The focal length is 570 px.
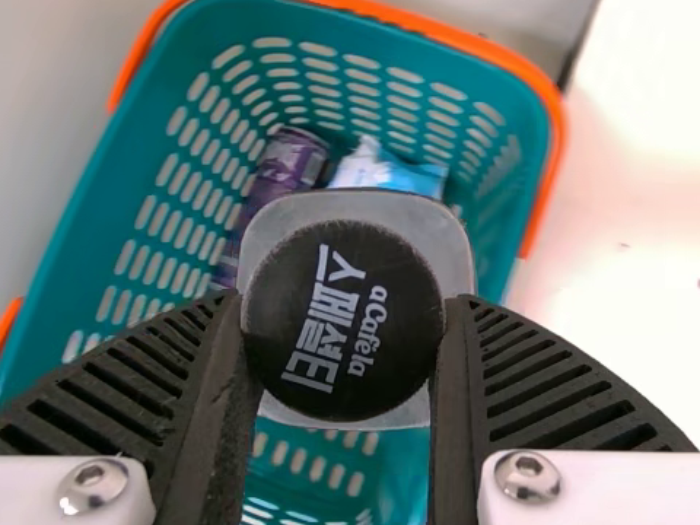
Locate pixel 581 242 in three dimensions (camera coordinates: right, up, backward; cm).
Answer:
(15.6, 1.3, -37.3)

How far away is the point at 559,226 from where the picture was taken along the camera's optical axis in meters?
0.377

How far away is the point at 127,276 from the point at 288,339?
32.8 cm

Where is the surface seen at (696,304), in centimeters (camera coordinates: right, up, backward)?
(22.8, -2.7, -35.9)

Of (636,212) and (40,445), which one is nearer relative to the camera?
(40,445)

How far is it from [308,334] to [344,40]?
13.20 inches

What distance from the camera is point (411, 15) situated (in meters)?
0.368

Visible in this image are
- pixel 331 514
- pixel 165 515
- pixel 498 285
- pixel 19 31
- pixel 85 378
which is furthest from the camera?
pixel 331 514

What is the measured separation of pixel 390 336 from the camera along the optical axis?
4.24 inches

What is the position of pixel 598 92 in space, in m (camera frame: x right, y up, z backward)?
(0.176, 0.121, -0.390)

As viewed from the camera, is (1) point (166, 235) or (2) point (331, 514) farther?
(2) point (331, 514)

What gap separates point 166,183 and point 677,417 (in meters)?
0.376

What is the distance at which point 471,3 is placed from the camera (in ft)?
1.748

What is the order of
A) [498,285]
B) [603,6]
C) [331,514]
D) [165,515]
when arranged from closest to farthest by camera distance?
[165,515] < [498,285] < [603,6] < [331,514]

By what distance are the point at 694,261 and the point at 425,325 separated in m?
0.335

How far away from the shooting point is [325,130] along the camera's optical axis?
528mm

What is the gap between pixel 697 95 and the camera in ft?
1.257

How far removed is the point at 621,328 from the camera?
0.361 metres

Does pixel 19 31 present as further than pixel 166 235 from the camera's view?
No

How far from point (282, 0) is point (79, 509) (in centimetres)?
36.7

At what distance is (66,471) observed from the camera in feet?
0.227

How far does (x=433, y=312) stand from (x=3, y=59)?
1.209ft

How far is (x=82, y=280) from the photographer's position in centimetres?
36.4
